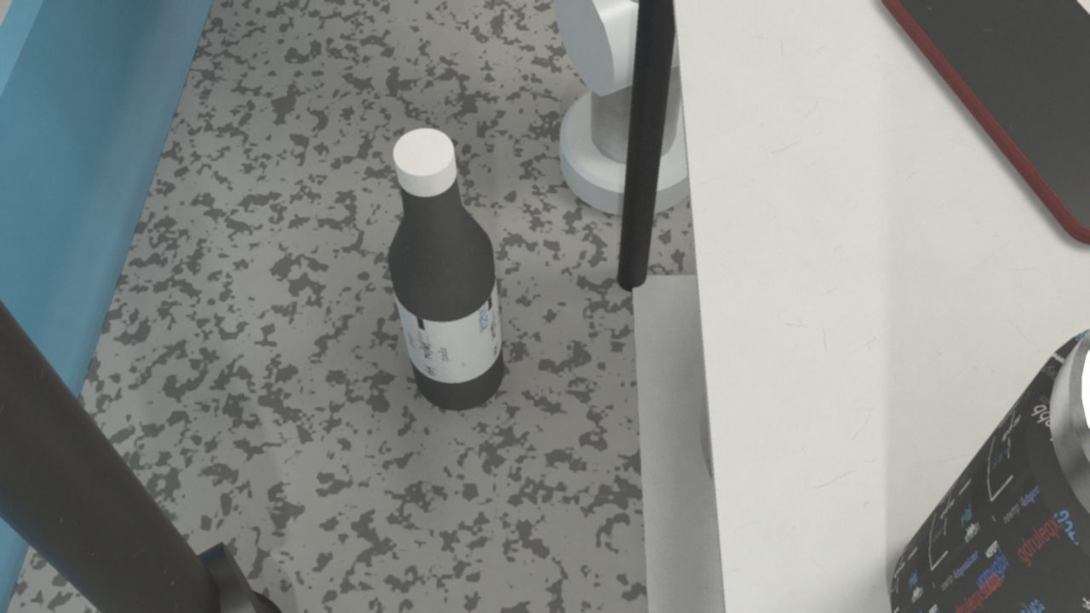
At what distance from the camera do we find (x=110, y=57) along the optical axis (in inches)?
32.82

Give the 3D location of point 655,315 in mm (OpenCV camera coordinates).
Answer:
(75, 6, 779)

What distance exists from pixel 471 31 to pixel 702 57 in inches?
18.68

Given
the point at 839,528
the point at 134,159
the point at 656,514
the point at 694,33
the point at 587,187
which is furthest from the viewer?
the point at 134,159

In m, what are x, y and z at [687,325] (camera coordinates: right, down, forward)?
(0.097, 0.013, 0.774)

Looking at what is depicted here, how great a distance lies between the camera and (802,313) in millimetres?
417

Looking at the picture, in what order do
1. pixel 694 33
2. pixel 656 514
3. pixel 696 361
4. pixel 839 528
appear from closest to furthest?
pixel 839 528, pixel 694 33, pixel 656 514, pixel 696 361

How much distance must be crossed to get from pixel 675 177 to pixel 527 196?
4.37 inches

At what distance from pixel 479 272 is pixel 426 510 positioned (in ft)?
0.56

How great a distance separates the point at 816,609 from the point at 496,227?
503 mm

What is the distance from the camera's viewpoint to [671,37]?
23.17 inches

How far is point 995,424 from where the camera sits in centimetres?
39.3

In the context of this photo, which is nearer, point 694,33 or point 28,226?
point 694,33

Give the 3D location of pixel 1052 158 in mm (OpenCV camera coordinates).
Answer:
(197, -57, 442)

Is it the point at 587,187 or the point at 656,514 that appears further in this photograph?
the point at 587,187

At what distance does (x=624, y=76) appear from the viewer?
2.293 ft

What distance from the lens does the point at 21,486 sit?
40.4 cm

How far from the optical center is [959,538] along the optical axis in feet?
0.96

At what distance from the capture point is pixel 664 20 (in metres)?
0.57

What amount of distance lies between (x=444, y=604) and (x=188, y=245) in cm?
32.6

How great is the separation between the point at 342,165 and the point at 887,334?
1.754ft

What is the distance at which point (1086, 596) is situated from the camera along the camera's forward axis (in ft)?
0.81
